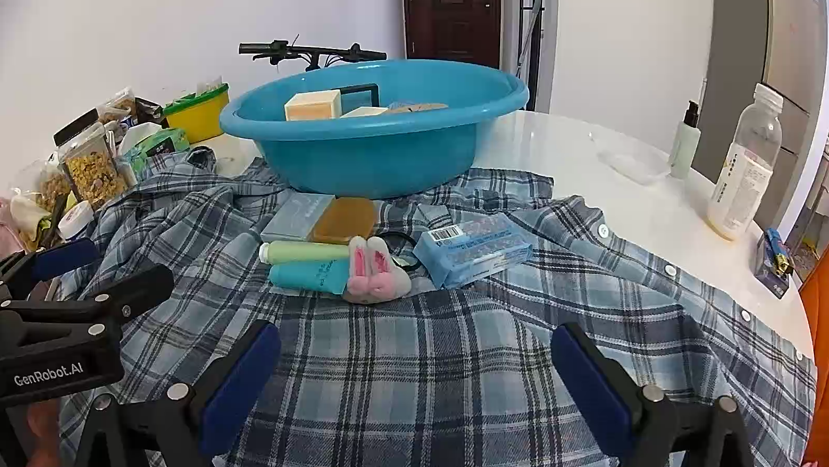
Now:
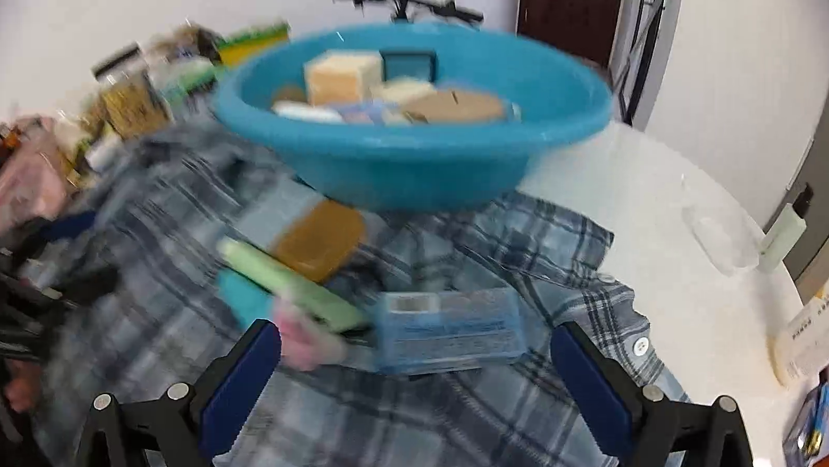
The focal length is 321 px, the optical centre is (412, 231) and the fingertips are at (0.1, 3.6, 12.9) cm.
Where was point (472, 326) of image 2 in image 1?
[491, 236]
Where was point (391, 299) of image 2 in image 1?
[429, 234]
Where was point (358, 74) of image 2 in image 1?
[331, 103]
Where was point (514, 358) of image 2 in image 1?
[524, 254]
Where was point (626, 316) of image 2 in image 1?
[584, 210]
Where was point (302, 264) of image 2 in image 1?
[342, 239]
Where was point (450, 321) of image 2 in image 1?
[475, 238]
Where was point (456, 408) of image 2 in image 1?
[504, 296]
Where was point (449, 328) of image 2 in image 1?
[477, 241]
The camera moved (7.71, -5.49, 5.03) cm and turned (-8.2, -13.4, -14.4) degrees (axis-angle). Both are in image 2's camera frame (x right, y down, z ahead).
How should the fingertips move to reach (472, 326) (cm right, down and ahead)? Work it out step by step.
In image 1: (491, 236)
Lens distortion: small
With the camera's turn undone = (491, 236) rotated by (8.2, 13.4, 14.4) degrees = (579, 220)
Disparity in x = 579 - 472 = 107 px
Pixels from centre = 579 - 412 = 167 px
Depth = (focal length × move right - pixels from centre × move ahead) / disparity = (321 × 7.71 - 167 × 5.03) / 107 = (2474.91 - 840.01) / 107 = 1634.9 / 107 = 15.3 cm
Right of the camera ≈ 2.9 cm
Down from the camera ≈ 4.7 cm
From the fingertips = (right, down, depth) - fingertips = (2.9, 4.7, 15.3) - (0.1, 3.6, 12.9) = (2.8, 1.1, 2.4) cm
Would closing now pinch that exact spot? no
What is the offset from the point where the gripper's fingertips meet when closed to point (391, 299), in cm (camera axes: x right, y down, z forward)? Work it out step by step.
In image 1: (429, 234)
Lens distortion: small
With the camera's turn undone = (429, 234) rotated by (8.2, 13.4, 14.4) degrees = (511, 201)
Disparity in x = 511 - 391 = 120 px
Pixels from centre = 511 - 412 = 99 px
Depth = (focal length × move right - pixels from centre × move ahead) / disparity = (321 × 7.71 - 99 × 5.03) / 120 = (2474.91 - 497.97) / 120 = 1976.94 / 120 = 16.5 cm
Right of the camera = (x - centre x) × depth / focal length = (391 - 412) × 16.5 / 321 = -1.1 cm
Down from the camera = (y - centre y) × depth / focal length = (299 - 231) × 16.5 / 321 = 3.5 cm
From the fingertips = (right, down, depth) - fingertips = (-1.1, 3.5, 16.5) - (0.1, 3.6, 12.9) = (-1.2, -0.1, 3.6) cm
Would closing now pinch that exact spot? no
